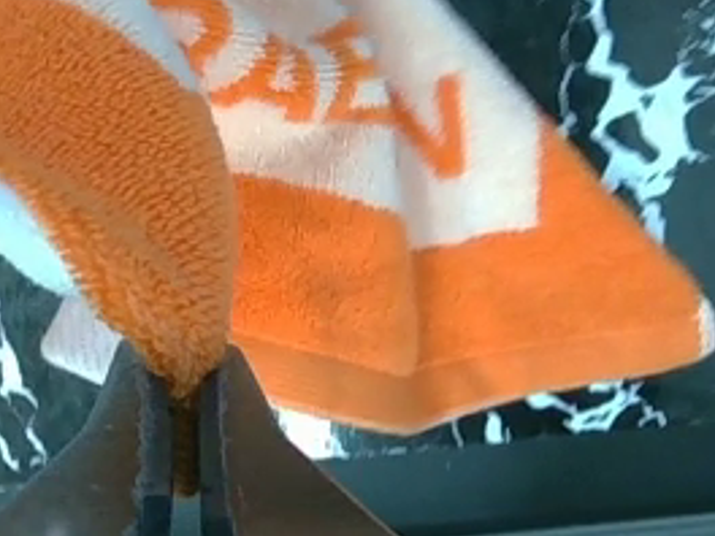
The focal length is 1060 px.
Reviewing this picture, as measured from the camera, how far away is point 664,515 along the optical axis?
13.76 inches

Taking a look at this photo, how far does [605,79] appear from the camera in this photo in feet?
1.011

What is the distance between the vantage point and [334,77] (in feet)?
0.887

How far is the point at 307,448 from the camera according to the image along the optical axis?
0.330 m

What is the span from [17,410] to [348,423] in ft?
0.330

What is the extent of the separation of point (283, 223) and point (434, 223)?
0.049 meters

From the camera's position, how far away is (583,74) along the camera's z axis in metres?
0.307

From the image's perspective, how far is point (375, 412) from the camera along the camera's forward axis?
307 mm

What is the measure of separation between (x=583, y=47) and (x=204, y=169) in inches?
6.99

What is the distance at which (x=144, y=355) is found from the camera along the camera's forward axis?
134 millimetres

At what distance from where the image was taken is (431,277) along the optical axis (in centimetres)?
30.7

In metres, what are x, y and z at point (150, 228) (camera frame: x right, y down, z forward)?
(-0.028, -0.005, 0.143)

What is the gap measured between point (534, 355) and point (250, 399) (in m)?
0.208

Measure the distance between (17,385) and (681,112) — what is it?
20.9 centimetres

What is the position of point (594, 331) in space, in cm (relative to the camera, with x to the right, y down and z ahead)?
(6.7, 1.8, 31.9)

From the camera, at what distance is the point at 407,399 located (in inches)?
12.35

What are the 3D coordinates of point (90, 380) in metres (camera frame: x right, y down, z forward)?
(-0.081, 0.034, 0.314)

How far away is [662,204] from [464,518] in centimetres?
11.3
